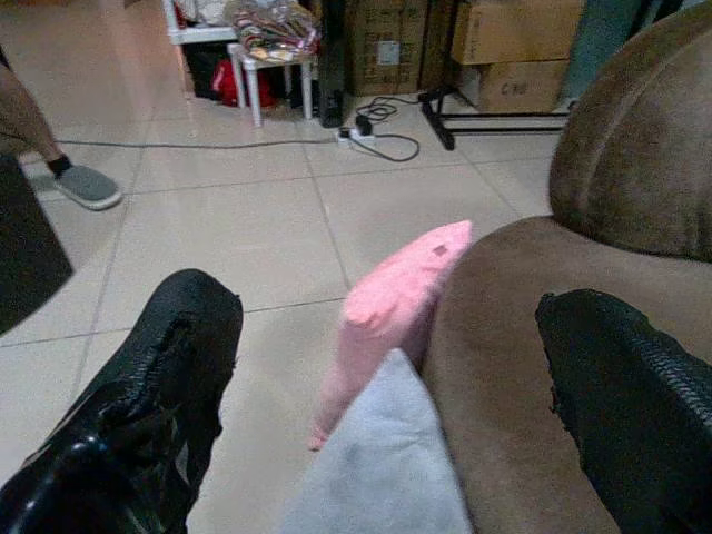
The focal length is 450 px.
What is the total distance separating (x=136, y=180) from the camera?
1.374 meters

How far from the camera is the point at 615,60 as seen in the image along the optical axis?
542mm

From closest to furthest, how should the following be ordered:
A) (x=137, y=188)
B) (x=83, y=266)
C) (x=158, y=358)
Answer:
(x=158, y=358) < (x=83, y=266) < (x=137, y=188)

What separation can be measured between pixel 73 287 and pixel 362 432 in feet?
3.005

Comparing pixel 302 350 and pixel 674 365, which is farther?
pixel 302 350

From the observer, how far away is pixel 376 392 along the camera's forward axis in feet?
1.425

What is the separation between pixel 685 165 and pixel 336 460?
0.503 meters

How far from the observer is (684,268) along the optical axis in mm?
553

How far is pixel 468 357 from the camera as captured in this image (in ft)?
1.453

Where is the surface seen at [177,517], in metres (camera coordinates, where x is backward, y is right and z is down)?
(-0.068, -0.027, 0.038)

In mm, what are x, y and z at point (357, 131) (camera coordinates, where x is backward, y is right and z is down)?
(-1557, -2, -454)

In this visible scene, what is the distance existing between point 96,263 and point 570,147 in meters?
1.056

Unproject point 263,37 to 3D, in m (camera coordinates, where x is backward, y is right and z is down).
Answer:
(-1.485, -0.314, -0.747)

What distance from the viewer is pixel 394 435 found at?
1.266 feet

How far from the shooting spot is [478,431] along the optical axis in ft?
1.270

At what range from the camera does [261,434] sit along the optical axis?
0.780 metres

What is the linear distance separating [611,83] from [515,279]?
260mm

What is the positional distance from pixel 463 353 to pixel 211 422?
1.318ft

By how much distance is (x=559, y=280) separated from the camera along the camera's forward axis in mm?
503

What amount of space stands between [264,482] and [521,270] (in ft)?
1.702

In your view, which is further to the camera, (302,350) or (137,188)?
(137,188)

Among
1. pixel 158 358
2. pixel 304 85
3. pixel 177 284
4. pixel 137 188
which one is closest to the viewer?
pixel 158 358
